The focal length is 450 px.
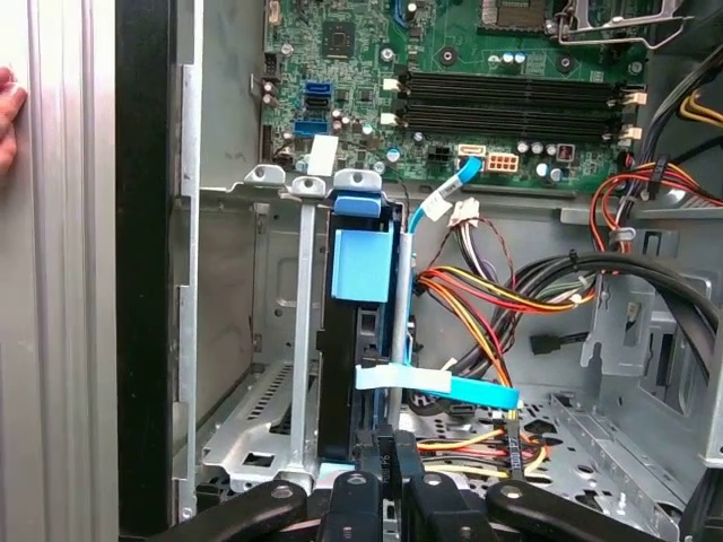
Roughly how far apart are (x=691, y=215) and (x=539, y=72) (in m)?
0.128

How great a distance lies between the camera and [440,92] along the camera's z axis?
28.4cm

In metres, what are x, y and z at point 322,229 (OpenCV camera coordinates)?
(-0.015, -0.018, 0.173)

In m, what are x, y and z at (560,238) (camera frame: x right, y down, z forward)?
(0.138, -0.026, 0.309)

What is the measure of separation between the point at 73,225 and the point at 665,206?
0.402 metres

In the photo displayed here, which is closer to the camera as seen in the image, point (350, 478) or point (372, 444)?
point (350, 478)

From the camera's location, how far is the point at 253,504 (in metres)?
0.096

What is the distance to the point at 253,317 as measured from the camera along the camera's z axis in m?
0.325

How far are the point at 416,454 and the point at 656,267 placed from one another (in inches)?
6.96

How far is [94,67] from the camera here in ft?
1.038

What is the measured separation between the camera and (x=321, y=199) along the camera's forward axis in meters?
0.166

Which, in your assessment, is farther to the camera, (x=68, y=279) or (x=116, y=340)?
(x=68, y=279)

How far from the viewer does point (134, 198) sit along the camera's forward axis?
150 mm

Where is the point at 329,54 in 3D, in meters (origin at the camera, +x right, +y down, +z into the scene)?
(-0.021, -0.144, 0.288)

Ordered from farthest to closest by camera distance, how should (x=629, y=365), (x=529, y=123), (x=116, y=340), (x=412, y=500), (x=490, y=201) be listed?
(x=490, y=201)
(x=529, y=123)
(x=629, y=365)
(x=116, y=340)
(x=412, y=500)

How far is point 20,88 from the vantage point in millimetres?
315

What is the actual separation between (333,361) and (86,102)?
287 mm

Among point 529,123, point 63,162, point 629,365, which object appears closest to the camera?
point 629,365

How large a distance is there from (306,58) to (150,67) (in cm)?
16.7

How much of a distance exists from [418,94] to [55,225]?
11.16 inches

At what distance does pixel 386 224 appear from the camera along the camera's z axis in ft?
0.553

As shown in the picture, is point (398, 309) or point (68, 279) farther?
point (68, 279)

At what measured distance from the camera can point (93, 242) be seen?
336 mm
